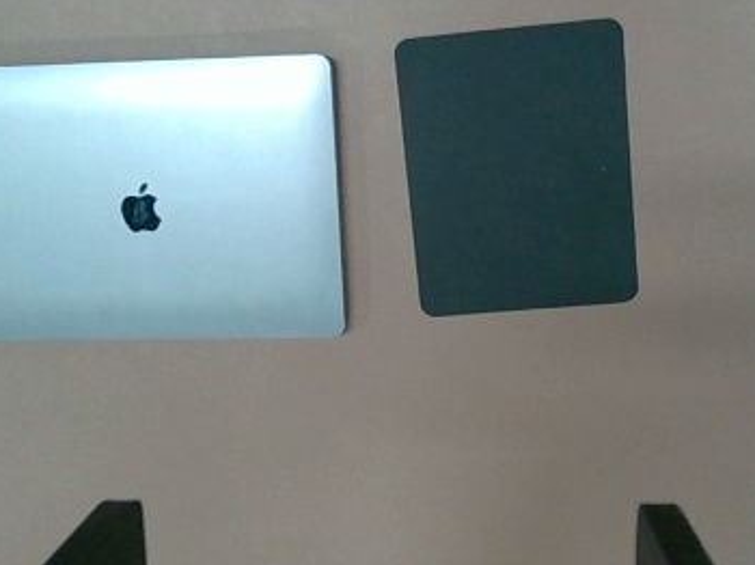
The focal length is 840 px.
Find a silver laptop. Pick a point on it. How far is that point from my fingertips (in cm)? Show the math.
Where the fingertips would meet: pixel (390, 547), depth ≈ 16.4 cm
Silver laptop: pixel (149, 199), depth ≈ 63.1 cm
Forward = object depth - fingertip depth = 63.1 - 16.4 = 46.7 cm
Right of the fingertips ≈ -21.1 cm
Down from the fingertips ≈ -8.6 cm
Straight-line distance = √(forward² + right² + down²) = √(46.7² + (-21.1)² + (-8.6)²) = 52.0 cm
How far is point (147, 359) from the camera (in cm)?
66.3
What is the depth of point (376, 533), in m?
0.679
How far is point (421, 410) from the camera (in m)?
0.658
